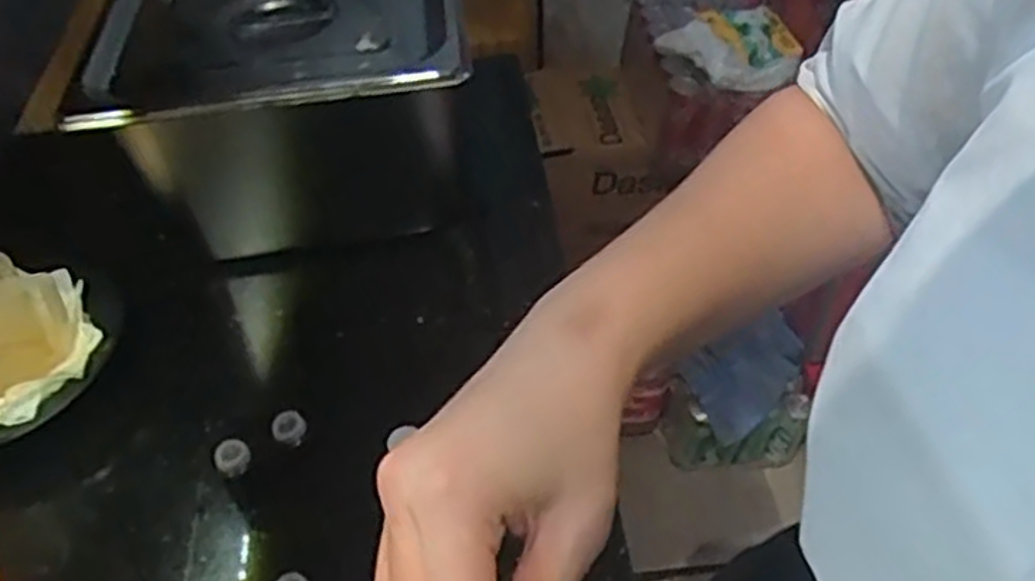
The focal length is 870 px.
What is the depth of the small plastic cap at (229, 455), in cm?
61.4
